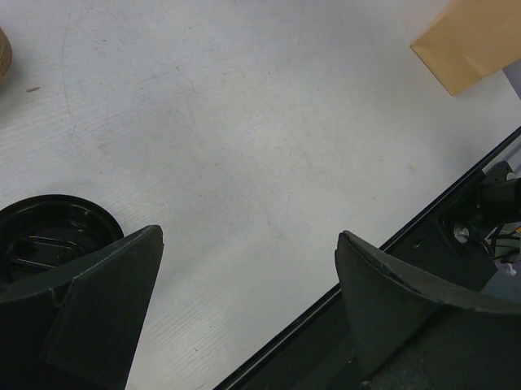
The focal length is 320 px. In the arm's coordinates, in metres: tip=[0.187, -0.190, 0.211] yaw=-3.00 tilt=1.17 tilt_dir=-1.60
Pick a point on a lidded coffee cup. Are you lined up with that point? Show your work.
Lidded coffee cup: at (49, 236)
Going straight down, the gripper lands at: (186, 259)
Error right in the picture ≈ -0.113 m
Error up in the picture ≈ 0.010 m
Picture right, in the arm's axes = (cos(yaw), sin(yaw)) = (cos(-3.00), sin(-3.00)) = (-0.990, -0.141)
Picture up, in the arm's axes = (-sin(yaw), cos(yaw)) = (0.141, -0.990)
Move = error right * picture right + error up * picture up = -0.113 * (-0.990, -0.141) + 0.010 * (0.141, -0.990) = (0.113, 0.006) m
Goal = tip + move = (0.187, -0.190) + (0.113, 0.006) = (0.300, -0.184) m
Length of the move = sqrt(0.113^2 + 0.006^2) = 0.113 m
Lined up (within 0.02 m)? 0.113 >= 0.02, so no
